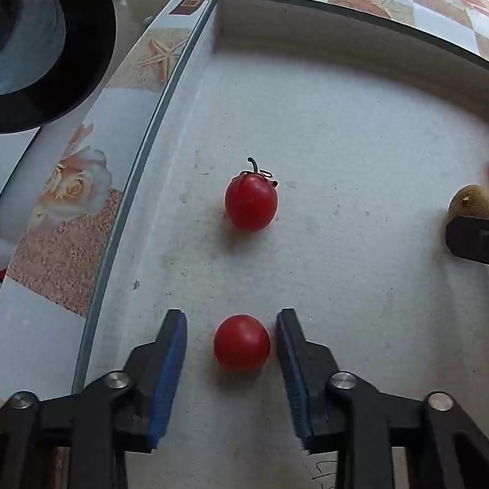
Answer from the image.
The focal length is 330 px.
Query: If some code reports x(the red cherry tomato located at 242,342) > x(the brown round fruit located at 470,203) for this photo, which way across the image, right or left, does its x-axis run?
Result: Left
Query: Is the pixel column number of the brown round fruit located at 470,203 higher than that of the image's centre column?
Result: Yes
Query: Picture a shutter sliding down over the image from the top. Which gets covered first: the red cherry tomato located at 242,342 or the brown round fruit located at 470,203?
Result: The brown round fruit
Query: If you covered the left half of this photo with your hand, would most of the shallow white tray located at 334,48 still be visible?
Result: Yes
